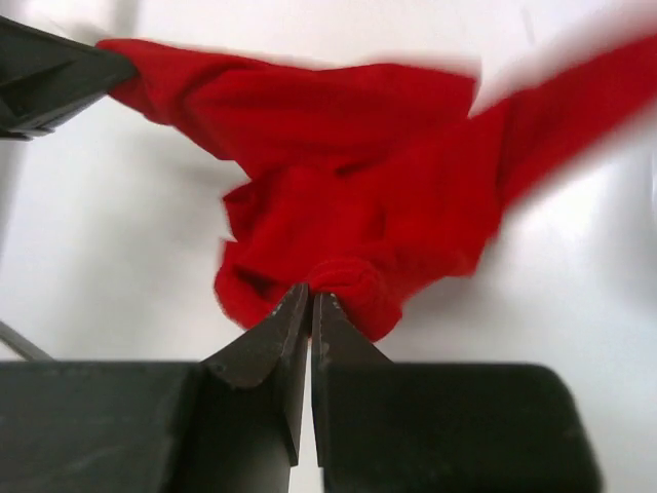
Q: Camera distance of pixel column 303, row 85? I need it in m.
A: about 0.275m
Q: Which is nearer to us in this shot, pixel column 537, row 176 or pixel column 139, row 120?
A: pixel column 537, row 176
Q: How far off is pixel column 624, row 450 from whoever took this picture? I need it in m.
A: about 0.273m
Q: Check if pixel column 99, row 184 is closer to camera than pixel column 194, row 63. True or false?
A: false
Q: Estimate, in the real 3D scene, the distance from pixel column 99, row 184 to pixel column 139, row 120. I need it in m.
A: about 0.111m
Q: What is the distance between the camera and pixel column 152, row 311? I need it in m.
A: about 0.495m
